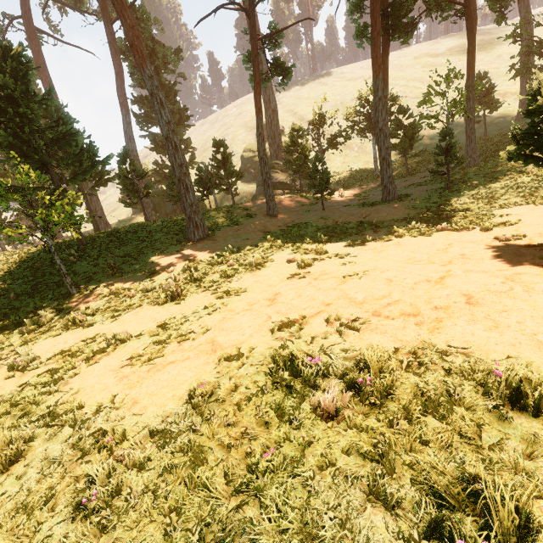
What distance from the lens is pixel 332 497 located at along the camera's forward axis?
2.18 metres

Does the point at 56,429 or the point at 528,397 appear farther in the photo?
the point at 56,429

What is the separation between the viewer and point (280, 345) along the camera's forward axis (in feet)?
15.3

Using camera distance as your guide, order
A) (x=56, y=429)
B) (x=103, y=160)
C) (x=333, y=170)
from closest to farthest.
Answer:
(x=56, y=429) < (x=103, y=160) < (x=333, y=170)

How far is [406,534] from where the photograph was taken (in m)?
1.85

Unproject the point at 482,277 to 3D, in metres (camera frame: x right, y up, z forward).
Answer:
(4.48, -0.12, 5.77)

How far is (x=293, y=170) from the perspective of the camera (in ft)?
90.1

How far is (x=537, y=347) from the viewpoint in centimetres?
338

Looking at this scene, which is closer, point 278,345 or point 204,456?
point 204,456

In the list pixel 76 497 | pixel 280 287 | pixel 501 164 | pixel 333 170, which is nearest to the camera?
pixel 76 497

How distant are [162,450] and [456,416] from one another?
3.15m

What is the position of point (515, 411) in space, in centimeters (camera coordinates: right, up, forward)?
(230, -131, 256)

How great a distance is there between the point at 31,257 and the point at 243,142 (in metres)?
46.4

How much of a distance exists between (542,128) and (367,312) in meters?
6.48

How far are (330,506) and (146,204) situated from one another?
34726mm

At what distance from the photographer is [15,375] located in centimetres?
639

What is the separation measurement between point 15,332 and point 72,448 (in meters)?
9.26

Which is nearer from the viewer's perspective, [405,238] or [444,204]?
[405,238]

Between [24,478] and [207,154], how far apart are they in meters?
63.2

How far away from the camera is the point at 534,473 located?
2029 millimetres

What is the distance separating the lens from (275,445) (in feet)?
8.80

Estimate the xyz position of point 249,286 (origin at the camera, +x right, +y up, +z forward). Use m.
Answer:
(-0.70, -0.48, 8.82)

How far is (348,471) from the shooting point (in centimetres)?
226
